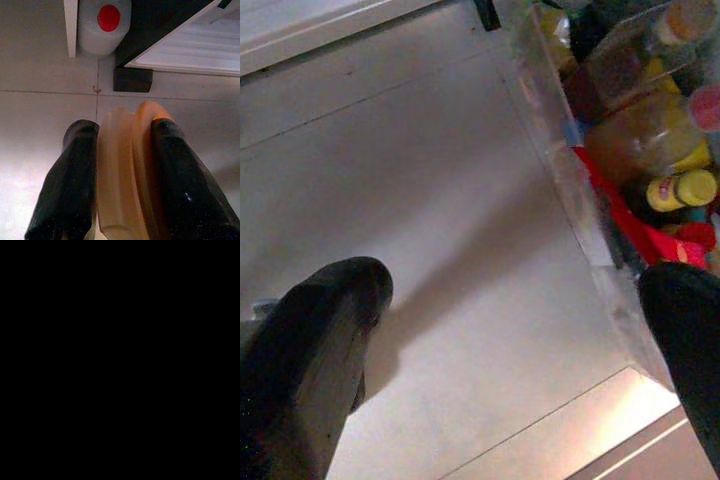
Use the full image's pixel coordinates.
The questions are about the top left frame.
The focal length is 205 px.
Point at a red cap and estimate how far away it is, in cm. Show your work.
Position in the image: (108, 17)
Opposite edges: (98, 14), (119, 22)
Span in the image = sqrt((119 - 98)^2 + (22 - 14)^2) = 22 px
Actual span ≈ 4.2 cm
Distance = focal length * actual span / span in the image = 205 * 4.2 / 22 = 39.1 cm
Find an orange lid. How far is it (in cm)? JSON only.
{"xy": [130, 174], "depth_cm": 6.9}
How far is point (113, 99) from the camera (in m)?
0.607
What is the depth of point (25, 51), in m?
0.556
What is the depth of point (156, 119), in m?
0.093
